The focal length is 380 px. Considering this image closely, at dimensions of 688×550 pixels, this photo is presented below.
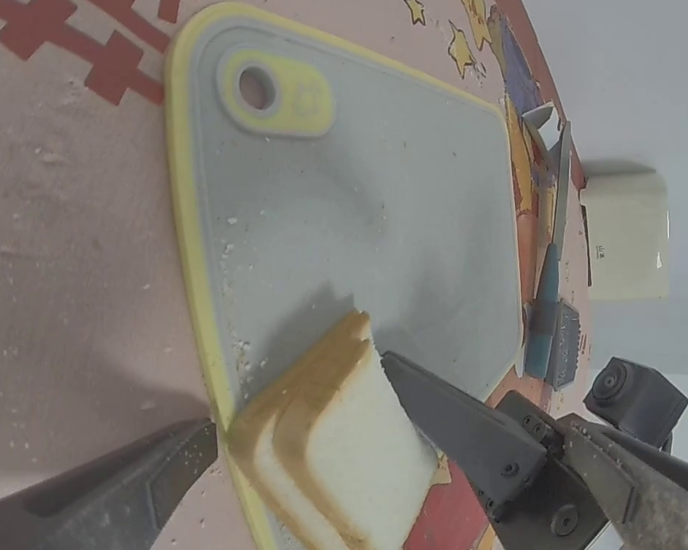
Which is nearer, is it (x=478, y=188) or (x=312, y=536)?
(x=312, y=536)

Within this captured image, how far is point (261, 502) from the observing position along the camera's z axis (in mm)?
111

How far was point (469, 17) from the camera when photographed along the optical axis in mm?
226

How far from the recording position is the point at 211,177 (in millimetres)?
97

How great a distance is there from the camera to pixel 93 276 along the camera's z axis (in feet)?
0.259

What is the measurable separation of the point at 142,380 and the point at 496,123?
0.266m

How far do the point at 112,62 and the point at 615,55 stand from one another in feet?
1.840

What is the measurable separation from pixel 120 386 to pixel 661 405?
20.5 cm

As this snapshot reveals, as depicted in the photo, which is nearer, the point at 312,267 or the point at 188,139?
the point at 188,139

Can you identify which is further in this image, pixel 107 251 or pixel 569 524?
pixel 569 524

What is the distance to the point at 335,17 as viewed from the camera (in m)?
0.130

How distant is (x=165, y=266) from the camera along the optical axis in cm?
9.1

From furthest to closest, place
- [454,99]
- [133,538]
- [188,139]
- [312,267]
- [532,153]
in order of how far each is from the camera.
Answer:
1. [532,153]
2. [454,99]
3. [312,267]
4. [188,139]
5. [133,538]

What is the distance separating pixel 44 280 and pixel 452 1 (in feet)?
0.867

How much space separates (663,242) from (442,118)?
0.605m

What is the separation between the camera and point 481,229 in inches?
8.90

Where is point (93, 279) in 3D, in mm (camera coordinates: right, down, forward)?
(-57, 2, 79)

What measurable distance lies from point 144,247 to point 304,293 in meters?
0.052

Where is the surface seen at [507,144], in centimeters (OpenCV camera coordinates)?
(12.6, -10.1, 26.6)

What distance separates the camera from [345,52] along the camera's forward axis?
133 millimetres

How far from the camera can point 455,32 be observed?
0.678 ft

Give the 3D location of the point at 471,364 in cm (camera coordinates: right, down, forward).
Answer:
(7.6, 5.5, 21.9)

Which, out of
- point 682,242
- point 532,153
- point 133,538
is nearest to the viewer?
point 133,538
